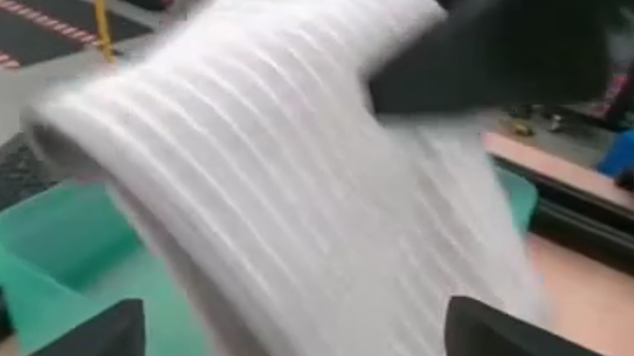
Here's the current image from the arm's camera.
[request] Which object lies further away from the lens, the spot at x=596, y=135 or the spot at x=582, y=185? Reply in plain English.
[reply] Checking the spot at x=596, y=135 against the spot at x=582, y=185, the farther from the camera turns out to be the spot at x=596, y=135.
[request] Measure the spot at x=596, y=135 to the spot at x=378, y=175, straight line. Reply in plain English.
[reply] The straight-line distance between the spot at x=596, y=135 and the spot at x=378, y=175 is 358.7 cm.
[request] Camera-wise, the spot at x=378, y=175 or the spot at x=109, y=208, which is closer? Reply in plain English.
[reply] Between the spot at x=378, y=175 and the spot at x=109, y=208, the one closer to the camera is the spot at x=378, y=175.
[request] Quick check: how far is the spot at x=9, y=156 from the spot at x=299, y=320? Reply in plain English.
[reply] The Euclidean distance from the spot at x=9, y=156 to the spot at x=299, y=320 measures 84.3 cm.
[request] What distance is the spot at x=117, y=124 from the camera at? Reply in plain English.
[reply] From the viewpoint of this photo, the spot at x=117, y=124 is 13.3 cm away.
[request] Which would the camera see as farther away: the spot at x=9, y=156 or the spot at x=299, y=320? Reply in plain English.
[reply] Of the spot at x=9, y=156 and the spot at x=299, y=320, the one with the larger depth is the spot at x=9, y=156.
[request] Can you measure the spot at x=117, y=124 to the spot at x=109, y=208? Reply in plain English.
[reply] Measured in 3D, the distance from the spot at x=117, y=124 to the spot at x=109, y=208 is 14.6 cm.
